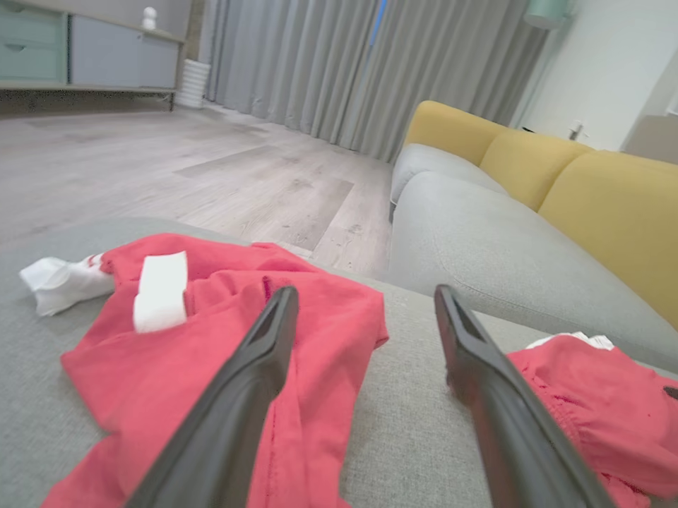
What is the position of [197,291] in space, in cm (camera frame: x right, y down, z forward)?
(-8.4, 2.2, 21.1)

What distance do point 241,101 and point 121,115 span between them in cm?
156.9

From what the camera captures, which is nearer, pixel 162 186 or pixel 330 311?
pixel 330 311

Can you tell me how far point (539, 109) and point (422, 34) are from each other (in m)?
1.252

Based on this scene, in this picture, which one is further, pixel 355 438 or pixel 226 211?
pixel 226 211

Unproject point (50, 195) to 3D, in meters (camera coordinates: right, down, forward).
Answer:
(-0.883, -0.180, 1.101)

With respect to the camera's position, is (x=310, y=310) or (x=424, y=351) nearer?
(x=310, y=310)

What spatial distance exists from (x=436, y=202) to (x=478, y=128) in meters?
1.845

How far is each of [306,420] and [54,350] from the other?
6.25 inches

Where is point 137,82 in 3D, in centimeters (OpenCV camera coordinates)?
(-120.6, -102.7, 216.5)

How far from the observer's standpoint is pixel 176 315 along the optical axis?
194 millimetres

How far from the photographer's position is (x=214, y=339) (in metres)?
0.182

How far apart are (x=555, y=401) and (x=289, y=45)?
12.249ft

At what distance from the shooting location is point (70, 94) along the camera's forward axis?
2206mm

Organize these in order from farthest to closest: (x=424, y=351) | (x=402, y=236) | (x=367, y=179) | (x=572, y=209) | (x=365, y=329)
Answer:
1. (x=367, y=179)
2. (x=572, y=209)
3. (x=402, y=236)
4. (x=424, y=351)
5. (x=365, y=329)

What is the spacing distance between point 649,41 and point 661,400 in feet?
7.073

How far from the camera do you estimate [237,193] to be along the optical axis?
1.550m

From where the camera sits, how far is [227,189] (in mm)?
1560

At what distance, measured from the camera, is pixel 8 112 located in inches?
64.47

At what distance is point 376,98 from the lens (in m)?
3.336

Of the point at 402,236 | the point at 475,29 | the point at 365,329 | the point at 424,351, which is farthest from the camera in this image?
the point at 475,29

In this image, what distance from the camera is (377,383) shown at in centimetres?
23.5

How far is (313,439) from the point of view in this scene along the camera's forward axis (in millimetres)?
144
